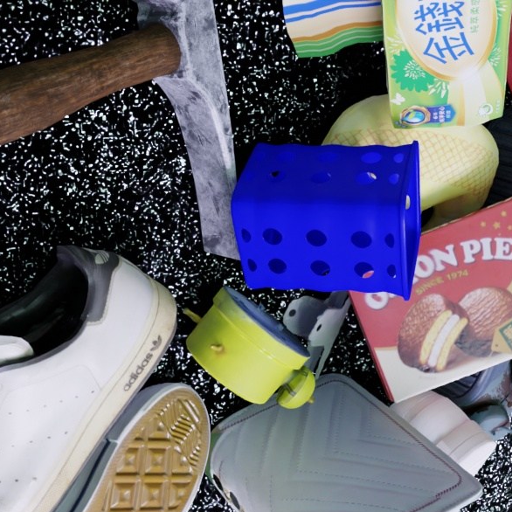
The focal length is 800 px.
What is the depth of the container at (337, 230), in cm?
54.7
